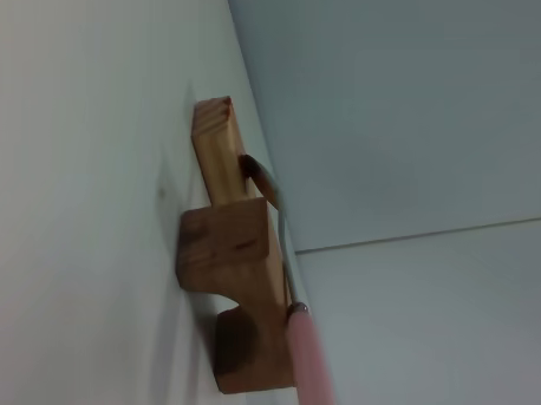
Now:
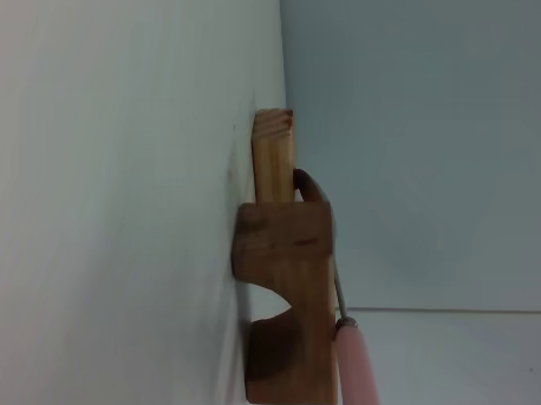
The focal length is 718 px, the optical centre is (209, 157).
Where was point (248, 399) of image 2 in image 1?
[221, 391]
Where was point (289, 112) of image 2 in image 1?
[228, 98]
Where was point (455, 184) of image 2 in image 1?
[421, 113]
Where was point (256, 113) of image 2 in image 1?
[195, 107]
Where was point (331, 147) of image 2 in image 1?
[295, 97]
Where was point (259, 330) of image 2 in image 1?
[224, 321]
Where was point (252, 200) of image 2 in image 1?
[198, 199]
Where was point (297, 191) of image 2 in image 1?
[248, 179]
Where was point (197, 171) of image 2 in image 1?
[114, 218]
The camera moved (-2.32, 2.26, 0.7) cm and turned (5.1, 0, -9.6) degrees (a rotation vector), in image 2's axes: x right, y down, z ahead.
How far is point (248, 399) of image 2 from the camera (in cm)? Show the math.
In image 1: (221, 391)
Lens distortion: small
Corrected for the turn = (221, 391) rotated by (-5.1, 0, 9.6) degrees = (175, 462)
Parallax in x = 175 - 248 = -73 px
Pixels from centre = 175 - 209 = -34 px
Depth = (focal length * move right - pixels from centre * move ahead) / parallax = (718 * (-2.32) - (-34) * 0.7) / (-73) = (-1665.76 - (-23.8)) / (-73) = -1641.96 / (-73) = 22.5 cm
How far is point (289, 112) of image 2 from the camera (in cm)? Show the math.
In image 1: (228, 98)
Lens distortion: small
Corrected for the turn = (228, 98) rotated by (-5.1, 0, 9.6) degrees = (232, 166)
Parallax in x = 232 - 289 = -57 px
Pixels from centre = 232 - 209 = 23 px
Depth = (focal length * move right - pixels from centre * move ahead) / parallax = (718 * (-2.32) - 23 * 0.7) / (-57) = (-1665.76 - 16.1) / (-57) = -1681.86 / (-57) = 29.5 cm
